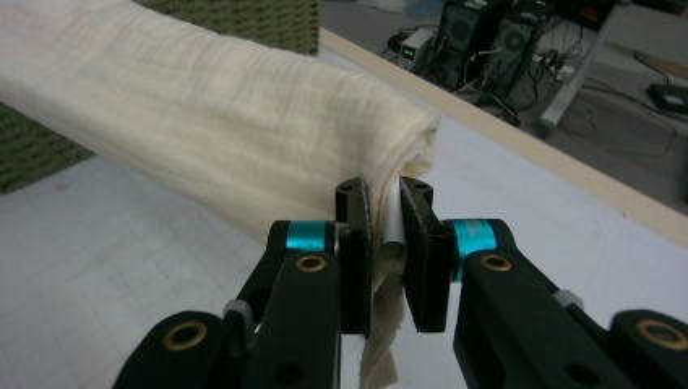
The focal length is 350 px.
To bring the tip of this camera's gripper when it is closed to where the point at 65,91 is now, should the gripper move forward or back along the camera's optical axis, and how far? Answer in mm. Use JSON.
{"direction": "forward", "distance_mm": 48}

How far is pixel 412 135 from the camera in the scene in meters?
0.10

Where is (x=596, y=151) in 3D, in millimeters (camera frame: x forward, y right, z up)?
(1446, 1043, 175)

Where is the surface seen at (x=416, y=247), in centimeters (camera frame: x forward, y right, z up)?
(8.1, 1.7, -1.2)

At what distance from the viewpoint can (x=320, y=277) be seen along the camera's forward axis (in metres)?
0.06

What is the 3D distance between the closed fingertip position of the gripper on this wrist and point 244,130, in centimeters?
5.3

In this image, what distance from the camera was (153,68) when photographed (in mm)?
149

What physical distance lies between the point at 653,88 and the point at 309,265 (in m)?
2.35

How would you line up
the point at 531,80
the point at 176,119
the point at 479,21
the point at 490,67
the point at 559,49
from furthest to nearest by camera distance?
the point at 559,49 > the point at 531,80 > the point at 490,67 > the point at 479,21 > the point at 176,119

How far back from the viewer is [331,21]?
214.4 centimetres

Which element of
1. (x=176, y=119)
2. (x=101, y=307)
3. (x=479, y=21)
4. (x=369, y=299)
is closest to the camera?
(x=369, y=299)

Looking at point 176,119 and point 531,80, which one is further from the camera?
point 531,80

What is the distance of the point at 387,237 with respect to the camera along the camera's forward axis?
3.52 inches

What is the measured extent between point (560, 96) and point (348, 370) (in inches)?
68.80

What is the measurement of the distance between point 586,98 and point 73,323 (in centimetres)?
209.3

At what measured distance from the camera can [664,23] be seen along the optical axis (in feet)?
4.39

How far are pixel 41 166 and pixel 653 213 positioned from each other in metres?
0.57

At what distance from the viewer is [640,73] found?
75.50 inches

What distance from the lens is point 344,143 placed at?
0.357 ft

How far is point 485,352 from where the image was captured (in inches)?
2.52

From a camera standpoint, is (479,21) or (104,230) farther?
(479,21)

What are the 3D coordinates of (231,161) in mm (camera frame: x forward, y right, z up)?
(125, -40, 12)

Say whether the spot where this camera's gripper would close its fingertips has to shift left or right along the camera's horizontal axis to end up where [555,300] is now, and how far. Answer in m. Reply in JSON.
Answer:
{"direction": "right", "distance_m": 0.026}

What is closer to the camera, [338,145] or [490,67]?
[338,145]

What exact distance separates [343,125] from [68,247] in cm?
27.3

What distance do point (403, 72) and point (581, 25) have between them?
2.50m

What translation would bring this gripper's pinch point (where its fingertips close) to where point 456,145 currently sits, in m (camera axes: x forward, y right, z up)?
(0.268, 0.113, 0.059)
